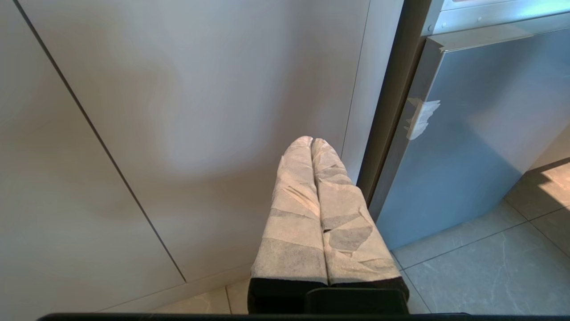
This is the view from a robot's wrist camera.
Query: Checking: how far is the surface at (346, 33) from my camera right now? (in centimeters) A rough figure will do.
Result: 49
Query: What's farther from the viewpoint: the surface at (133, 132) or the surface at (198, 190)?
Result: surface at (198, 190)
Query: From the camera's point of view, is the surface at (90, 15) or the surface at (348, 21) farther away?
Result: surface at (348, 21)
